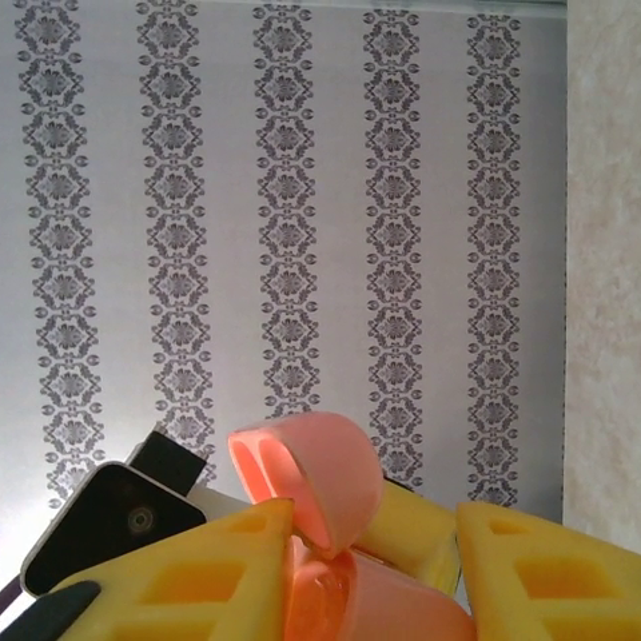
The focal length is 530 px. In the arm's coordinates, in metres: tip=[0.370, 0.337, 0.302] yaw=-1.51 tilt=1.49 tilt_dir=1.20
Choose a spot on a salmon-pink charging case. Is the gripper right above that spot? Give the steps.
Salmon-pink charging case: at (314, 460)
Going straight down, the gripper lands at: (381, 524)
Gap right in the image ≈ 0.003 m
Gap up in the image ≈ 0.013 m
Image right, in the arm's axes = (cos(yaw), sin(yaw)) = (cos(-1.51), sin(-1.51)) = (0.061, -0.998)
Image up, in the arm's axes = (-sin(yaw), cos(yaw)) = (0.998, 0.061)
Move = gap right * image right + gap up * image up = 0.003 * (0.061, -0.998) + 0.013 * (0.998, 0.061) = (0.013, -0.002) m
New position = tip + move = (0.370, 0.337) + (0.013, -0.002) = (0.383, 0.335) m
Distance to move = sqrt(0.013^2 + (-0.002)^2) = 0.013 m
Lined up (within 0.02 m)? 0.013 < 0.02, so yes
